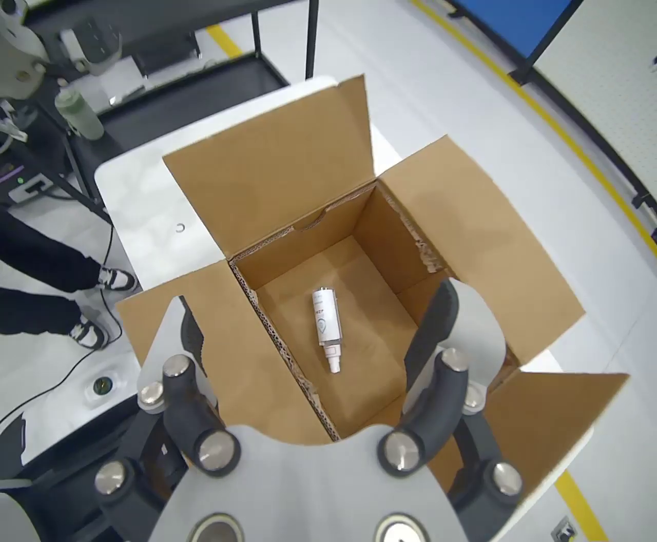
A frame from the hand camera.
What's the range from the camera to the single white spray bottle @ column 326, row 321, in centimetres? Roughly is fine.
About 40 centimetres.

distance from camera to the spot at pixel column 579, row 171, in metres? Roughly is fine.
About 1.50 metres.

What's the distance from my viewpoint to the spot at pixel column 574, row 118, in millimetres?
About 1554 millimetres.

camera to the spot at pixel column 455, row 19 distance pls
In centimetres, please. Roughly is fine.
About 186 centimetres.

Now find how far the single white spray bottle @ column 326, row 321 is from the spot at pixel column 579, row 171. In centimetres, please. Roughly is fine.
About 213 centimetres.

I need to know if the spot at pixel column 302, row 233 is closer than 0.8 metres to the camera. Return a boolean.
True

